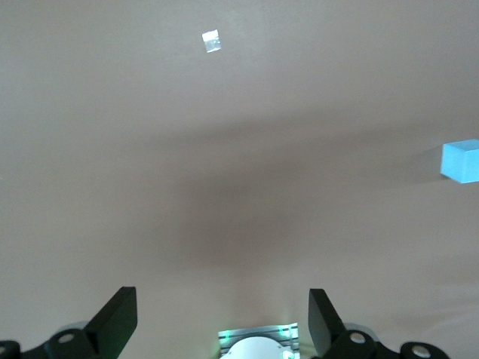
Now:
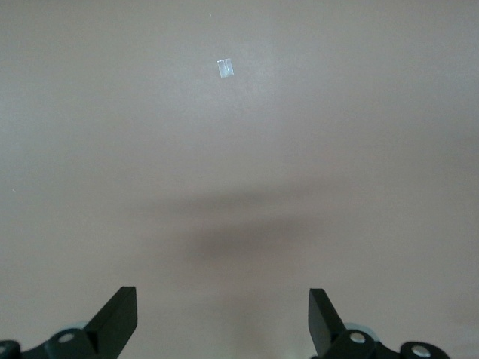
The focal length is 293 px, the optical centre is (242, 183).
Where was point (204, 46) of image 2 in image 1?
[187, 16]
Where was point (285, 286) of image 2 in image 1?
[280, 258]
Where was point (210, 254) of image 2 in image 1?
[206, 232]
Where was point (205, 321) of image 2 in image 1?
[205, 291]
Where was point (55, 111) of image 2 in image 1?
[31, 95]
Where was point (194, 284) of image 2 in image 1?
[193, 260]
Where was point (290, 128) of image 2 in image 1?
[283, 105]
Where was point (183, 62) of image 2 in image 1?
[165, 36]
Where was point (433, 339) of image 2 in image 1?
[417, 298]
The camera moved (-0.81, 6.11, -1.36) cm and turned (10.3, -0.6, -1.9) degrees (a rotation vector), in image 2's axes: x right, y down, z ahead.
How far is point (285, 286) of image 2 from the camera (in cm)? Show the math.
Same point in image 1: (280, 258)
Lens distortion: small
With the camera's turn undone = (280, 258) rotated by (-10.3, 0.6, 1.9) degrees = (282, 319)
Parallax in y = 319 - 286 = 33 px
Pixels from centre = 319 - 183 = 136 px
Depth = (focal length * move down - pixels from centre * move ahead) / parallax = (293 * 6.11 - 136 * (-1.36)) / 33 = (1790.23 - (-184.96)) / 33 = 1975.19 / 33 = 59.9 cm
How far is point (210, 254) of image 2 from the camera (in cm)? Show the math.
Same point in image 1: (206, 232)
Lens distortion: small
With the camera's turn undone = (206, 232) rotated by (-10.3, 0.6, 1.9) degrees = (205, 287)
Parallax in y = 287 - 254 = 33 px
Pixels from centre = 287 - 183 = 104 px
Depth = (focal length * move down - pixels from centre * move ahead) / parallax = (293 * 6.11 - 104 * (-1.36)) / 33 = (1790.23 - (-141.44)) / 33 = 1931.67 / 33 = 58.5 cm
